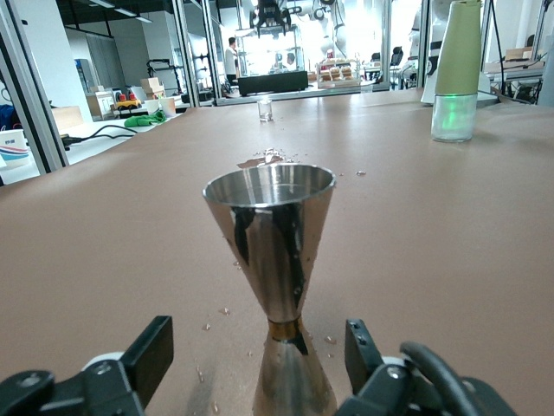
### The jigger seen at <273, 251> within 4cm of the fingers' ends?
Nope.

